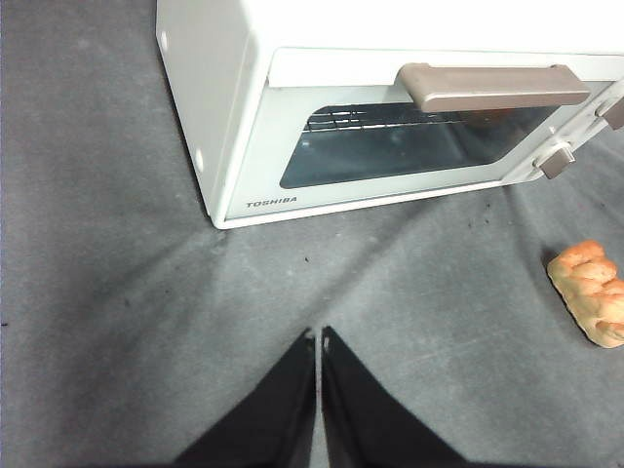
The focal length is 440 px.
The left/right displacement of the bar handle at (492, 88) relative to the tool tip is 3.7 inches right.
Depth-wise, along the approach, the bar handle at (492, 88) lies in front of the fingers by 6.1 inches.
